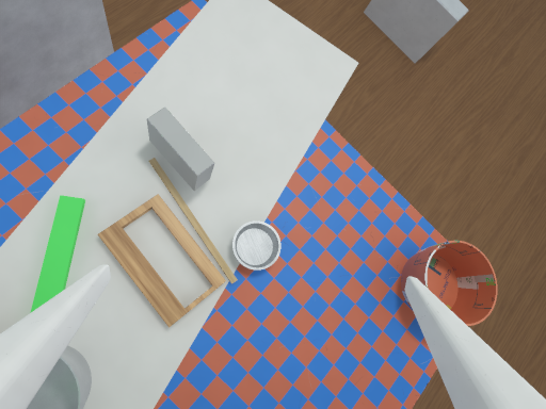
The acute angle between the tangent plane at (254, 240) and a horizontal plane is 0 deg.
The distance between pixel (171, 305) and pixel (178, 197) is 12.7 centimeters.
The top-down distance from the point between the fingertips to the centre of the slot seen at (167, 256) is 5.3 centimeters.
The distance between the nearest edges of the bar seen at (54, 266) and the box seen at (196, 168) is 10.3 centimeters.
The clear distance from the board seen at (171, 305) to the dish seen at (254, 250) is 2.5 centimeters.
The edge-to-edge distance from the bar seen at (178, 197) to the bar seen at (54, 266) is 8.5 centimeters.
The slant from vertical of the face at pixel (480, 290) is 4 deg.
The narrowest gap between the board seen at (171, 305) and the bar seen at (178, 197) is 0.5 centimeters.
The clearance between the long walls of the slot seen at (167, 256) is 4.0 centimeters.
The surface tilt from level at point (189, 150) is 0 deg.
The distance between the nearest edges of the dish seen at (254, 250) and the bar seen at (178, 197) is 1.4 centimeters.
